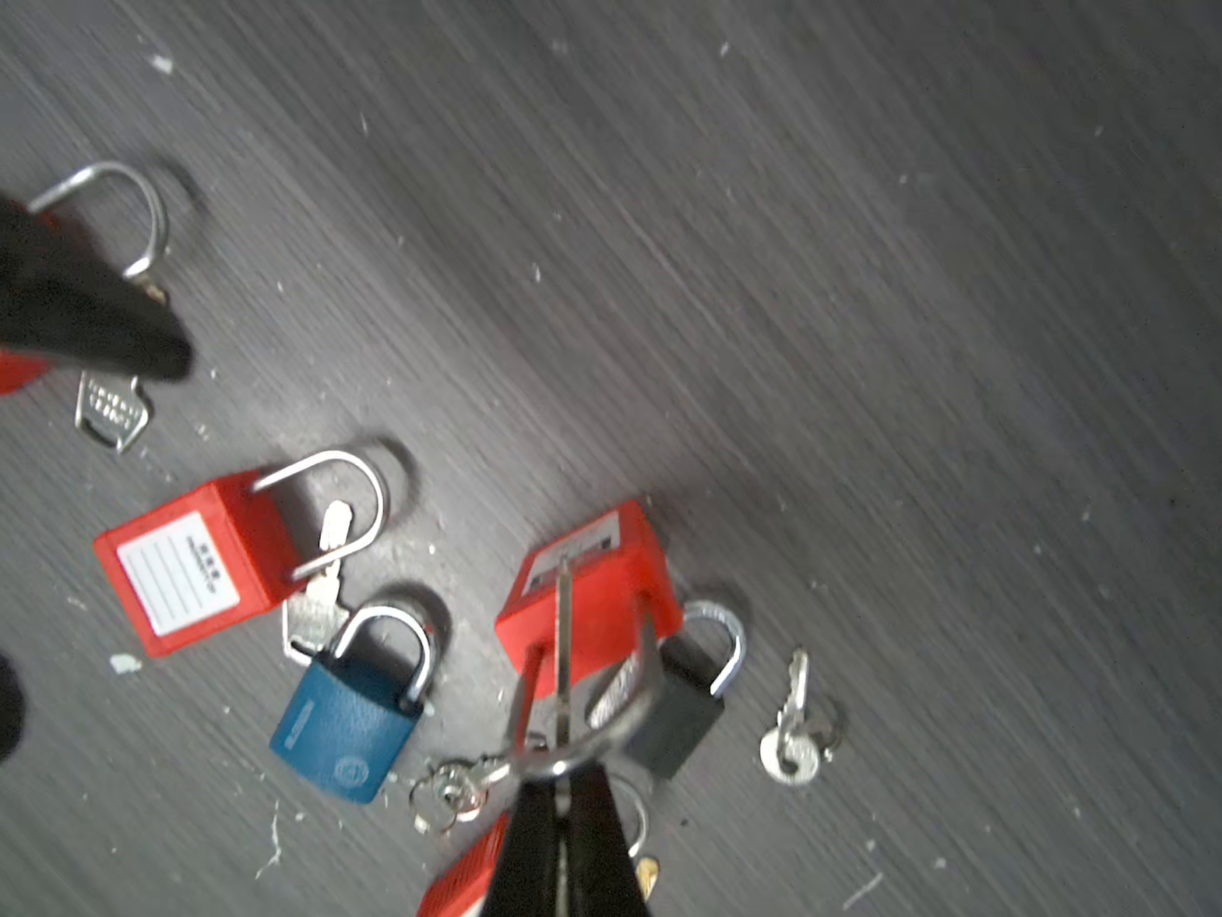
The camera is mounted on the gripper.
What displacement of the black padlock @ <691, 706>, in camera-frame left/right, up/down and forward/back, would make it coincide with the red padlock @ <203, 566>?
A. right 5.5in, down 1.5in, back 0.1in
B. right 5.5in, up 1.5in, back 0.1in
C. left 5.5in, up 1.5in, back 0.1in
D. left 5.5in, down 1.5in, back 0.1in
C
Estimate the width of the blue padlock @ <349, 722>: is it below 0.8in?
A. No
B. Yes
A
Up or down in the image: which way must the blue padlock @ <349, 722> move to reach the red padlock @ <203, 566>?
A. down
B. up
B
